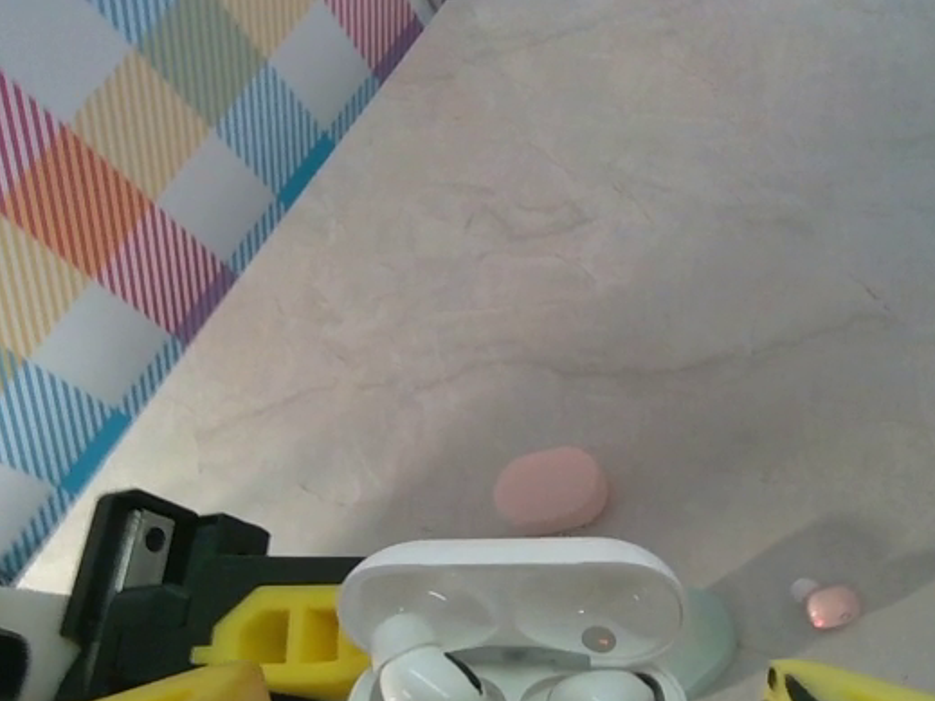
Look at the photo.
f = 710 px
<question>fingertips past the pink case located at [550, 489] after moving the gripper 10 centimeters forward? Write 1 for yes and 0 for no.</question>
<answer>0</answer>
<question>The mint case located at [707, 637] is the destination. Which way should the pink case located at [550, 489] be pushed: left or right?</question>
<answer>Right.</answer>
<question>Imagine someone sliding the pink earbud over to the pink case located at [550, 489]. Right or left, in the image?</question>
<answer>Left.</answer>
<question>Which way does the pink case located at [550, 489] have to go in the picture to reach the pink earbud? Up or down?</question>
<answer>Down.</answer>
